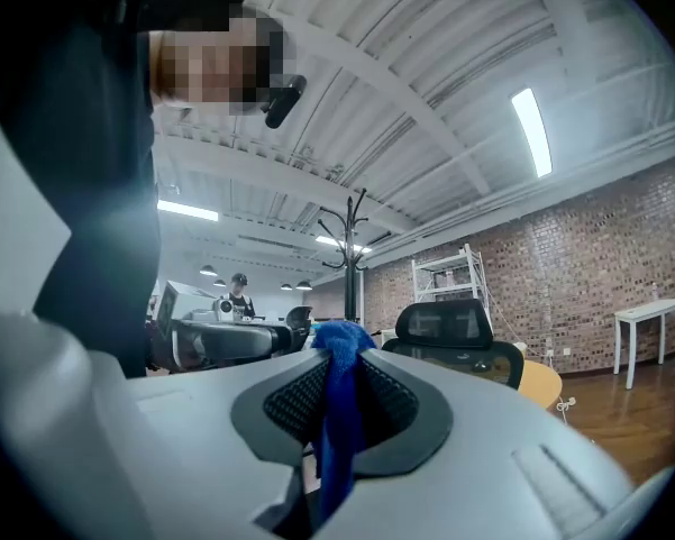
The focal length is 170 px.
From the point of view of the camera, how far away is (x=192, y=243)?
325.9cm

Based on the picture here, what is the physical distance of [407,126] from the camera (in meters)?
1.26

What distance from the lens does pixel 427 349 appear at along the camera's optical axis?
0.51m

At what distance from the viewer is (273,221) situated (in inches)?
120.60

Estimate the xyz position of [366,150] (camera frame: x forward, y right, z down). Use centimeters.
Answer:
(163.3, 31.2, -132.3)

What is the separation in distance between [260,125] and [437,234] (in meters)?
2.97

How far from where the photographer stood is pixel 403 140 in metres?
1.43

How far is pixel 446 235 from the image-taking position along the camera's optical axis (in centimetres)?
247.4

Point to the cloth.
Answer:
(337, 419)

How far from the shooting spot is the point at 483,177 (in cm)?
147.6

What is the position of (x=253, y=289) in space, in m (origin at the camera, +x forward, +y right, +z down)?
(3.982, -2.087, 0.475)

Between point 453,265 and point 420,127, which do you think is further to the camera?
point 453,265

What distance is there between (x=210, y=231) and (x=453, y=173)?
4.41m

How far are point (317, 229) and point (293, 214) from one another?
59.8 centimetres

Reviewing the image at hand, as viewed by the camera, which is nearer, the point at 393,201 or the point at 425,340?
the point at 425,340

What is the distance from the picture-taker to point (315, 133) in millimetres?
1461

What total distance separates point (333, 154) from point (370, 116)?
0.61 metres

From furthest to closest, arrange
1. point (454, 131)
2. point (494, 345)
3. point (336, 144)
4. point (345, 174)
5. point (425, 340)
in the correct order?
point (345, 174) > point (336, 144) > point (454, 131) > point (425, 340) > point (494, 345)
